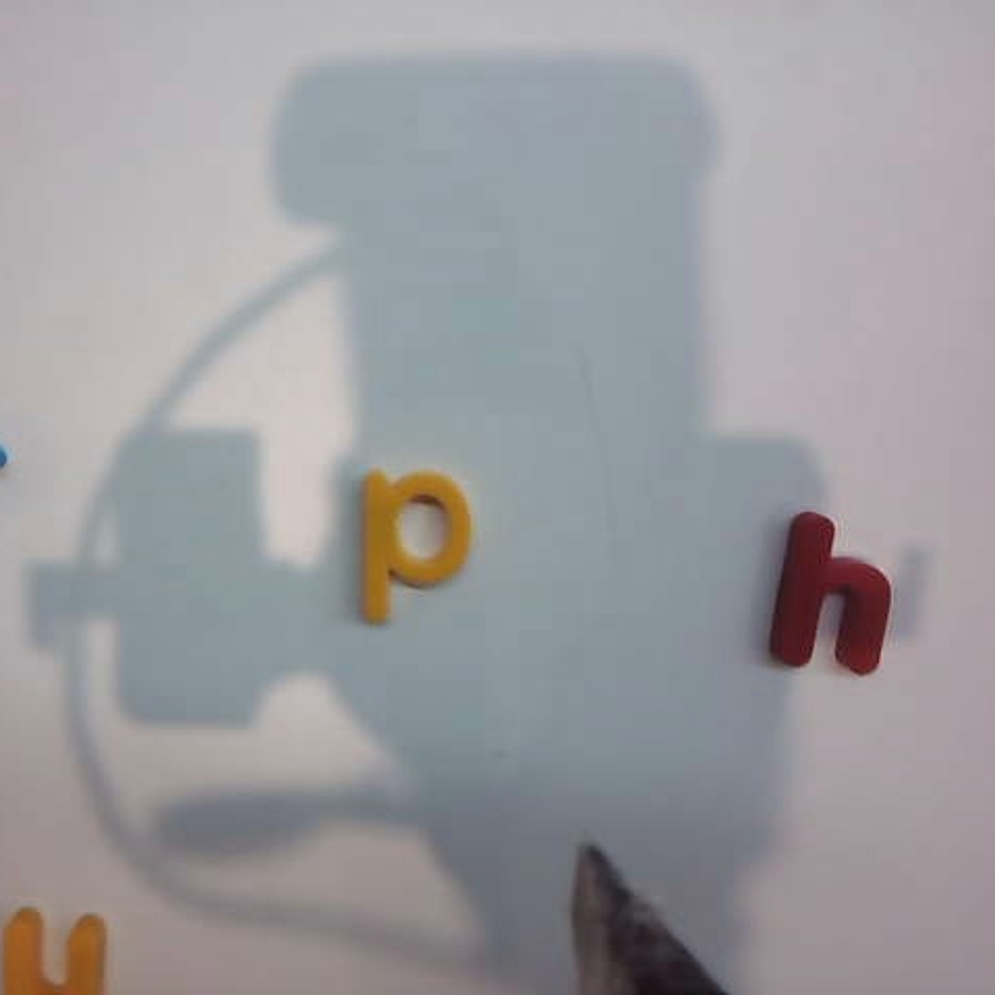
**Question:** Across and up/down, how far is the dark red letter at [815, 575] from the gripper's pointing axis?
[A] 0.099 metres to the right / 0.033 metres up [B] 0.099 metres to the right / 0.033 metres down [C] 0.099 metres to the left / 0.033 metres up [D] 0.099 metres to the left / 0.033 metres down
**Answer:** [B]

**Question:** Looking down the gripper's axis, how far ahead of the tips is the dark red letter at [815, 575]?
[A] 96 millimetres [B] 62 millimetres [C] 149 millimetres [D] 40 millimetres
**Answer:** [A]

